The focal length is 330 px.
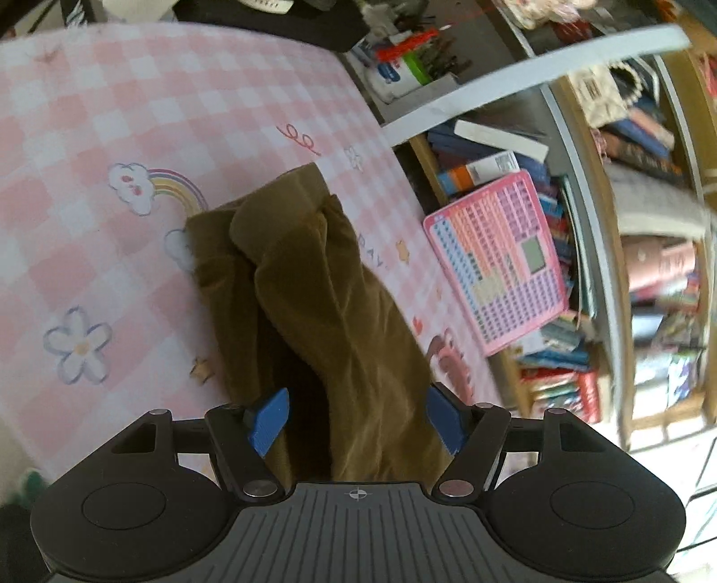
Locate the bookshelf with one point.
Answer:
(650, 224)

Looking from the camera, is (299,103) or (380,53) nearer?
(299,103)

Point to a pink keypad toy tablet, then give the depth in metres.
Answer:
(498, 265), 0.559 metres

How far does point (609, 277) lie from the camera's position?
0.579 meters

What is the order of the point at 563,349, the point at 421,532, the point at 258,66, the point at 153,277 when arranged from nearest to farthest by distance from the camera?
the point at 421,532 < the point at 153,277 < the point at 258,66 < the point at 563,349

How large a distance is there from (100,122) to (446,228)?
1.624ft

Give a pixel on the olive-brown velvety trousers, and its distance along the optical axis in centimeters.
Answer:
[314, 287], 17.6 centimeters

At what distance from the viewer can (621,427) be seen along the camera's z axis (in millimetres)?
695

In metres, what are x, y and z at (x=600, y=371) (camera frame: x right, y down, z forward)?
(0.600, 0.154, 0.672)

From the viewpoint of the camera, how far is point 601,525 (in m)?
0.040

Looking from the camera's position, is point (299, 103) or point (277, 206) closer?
point (277, 206)

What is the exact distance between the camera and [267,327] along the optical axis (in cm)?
20.1

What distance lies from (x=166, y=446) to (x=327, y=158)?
347 mm

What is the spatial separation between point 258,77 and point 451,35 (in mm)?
539

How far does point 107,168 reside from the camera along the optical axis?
0.148 meters

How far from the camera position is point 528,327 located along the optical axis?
2.031 ft

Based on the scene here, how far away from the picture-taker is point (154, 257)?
0.559 feet

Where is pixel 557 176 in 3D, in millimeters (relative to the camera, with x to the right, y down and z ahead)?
(365, -246, 508)

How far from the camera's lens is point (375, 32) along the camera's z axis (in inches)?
20.81

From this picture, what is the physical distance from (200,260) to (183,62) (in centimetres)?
19.5
